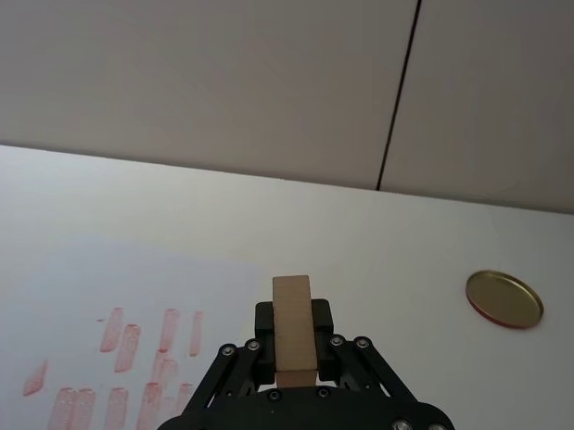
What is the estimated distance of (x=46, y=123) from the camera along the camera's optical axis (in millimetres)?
491

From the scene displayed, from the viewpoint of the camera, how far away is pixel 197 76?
42.4 cm

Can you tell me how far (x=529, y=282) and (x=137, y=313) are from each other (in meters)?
0.384

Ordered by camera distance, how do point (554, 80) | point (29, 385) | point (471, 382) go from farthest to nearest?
point (554, 80) → point (471, 382) → point (29, 385)

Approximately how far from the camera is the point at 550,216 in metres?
0.452

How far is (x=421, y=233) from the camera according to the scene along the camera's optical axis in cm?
41.9

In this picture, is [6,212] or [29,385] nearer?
[29,385]

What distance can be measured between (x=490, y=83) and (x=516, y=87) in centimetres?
2.7

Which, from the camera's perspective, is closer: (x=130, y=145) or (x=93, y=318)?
(x=93, y=318)

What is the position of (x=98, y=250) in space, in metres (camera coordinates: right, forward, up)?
(-0.194, 0.372, -0.037)

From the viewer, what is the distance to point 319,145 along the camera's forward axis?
18.02 inches

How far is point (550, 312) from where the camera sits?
34.5 cm

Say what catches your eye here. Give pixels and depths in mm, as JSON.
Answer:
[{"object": "stamp", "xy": [291, 331], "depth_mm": 157}, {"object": "gold round lid", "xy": [503, 297], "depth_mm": 352}]

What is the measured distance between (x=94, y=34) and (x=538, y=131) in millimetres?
514

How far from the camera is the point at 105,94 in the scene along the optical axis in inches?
17.89

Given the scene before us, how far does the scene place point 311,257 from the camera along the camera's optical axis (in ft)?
1.257

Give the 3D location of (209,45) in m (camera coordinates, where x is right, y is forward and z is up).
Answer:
(-0.086, 0.401, 0.187)

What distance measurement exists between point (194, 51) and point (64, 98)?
19.5cm
